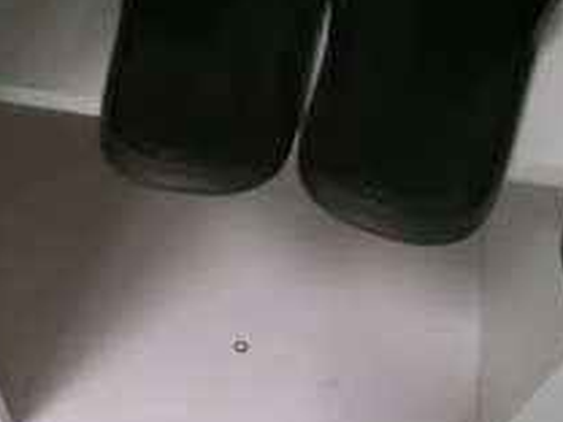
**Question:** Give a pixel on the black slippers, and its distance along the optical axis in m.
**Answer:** (339,1), 0.348 metres

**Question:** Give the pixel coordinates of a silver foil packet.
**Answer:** I can't see the silver foil packet here.

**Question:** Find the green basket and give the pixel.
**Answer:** No green basket in view, so I can't say.

